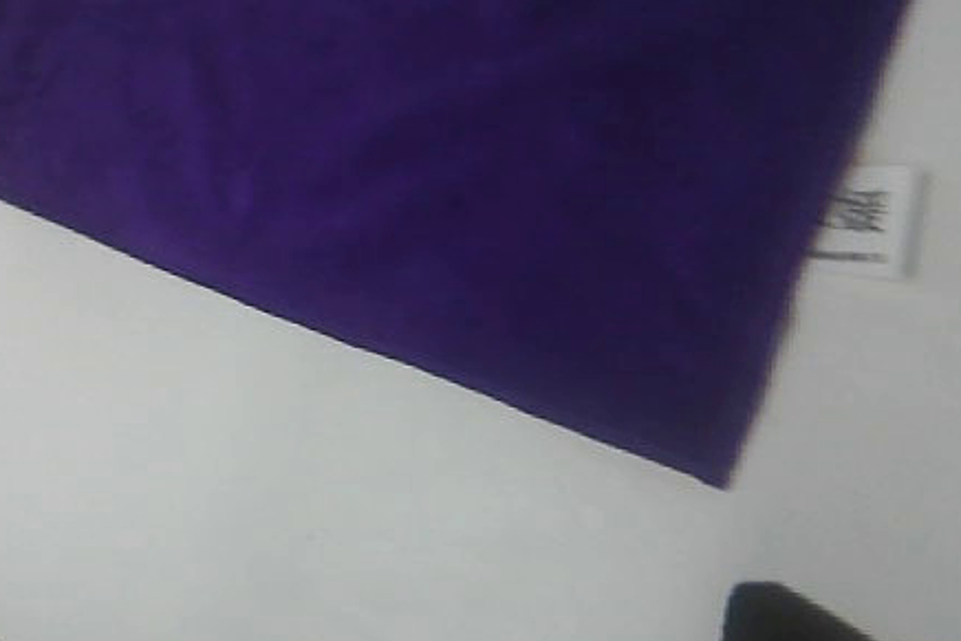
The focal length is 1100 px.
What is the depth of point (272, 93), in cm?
32.9
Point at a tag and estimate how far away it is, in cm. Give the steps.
Location: (869, 223)
Opposite edges: (859, 273), (875, 166)
Span in pixels = sqrt((875 - 859)**2 + (273 - 166)**2) = 108 px
True span ~ 2.4 cm
Distance from the camera = focal length * true span / span in pixels = 1100 * 2.4 / 108 = 24.4 cm
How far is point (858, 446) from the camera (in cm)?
24.0
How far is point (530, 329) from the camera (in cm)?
28.4
